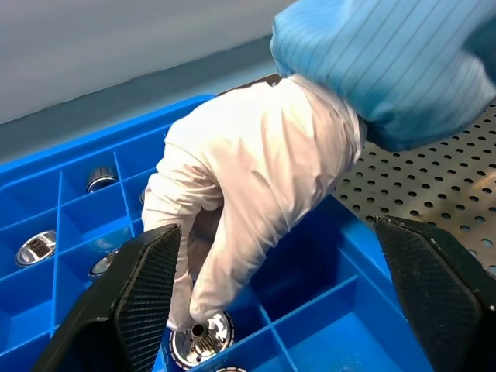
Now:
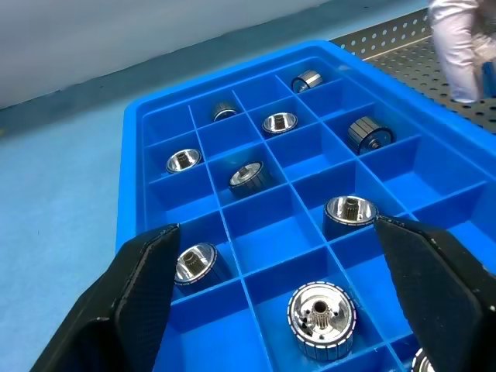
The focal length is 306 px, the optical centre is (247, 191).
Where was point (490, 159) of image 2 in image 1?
[360, 250]
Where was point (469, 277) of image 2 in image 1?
on the gripper
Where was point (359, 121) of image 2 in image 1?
hidden
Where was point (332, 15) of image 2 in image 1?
[239, 60]
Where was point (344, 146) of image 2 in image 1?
hidden
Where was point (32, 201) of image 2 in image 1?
out of view
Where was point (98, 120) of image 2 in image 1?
out of view
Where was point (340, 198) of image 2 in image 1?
hidden
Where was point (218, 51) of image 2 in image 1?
[121, 99]
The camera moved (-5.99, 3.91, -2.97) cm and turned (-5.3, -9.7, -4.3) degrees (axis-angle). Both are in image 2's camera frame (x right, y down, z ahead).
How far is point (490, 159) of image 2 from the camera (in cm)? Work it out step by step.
Same point in image 1: (360, 250)
Lens distortion: too large to triangulate
Depth by eye ~ 16.9 cm
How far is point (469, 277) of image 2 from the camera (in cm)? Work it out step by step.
Same point in image 1: it moves with the camera, so can't triangulate
Depth by eye ~ 6.3 cm
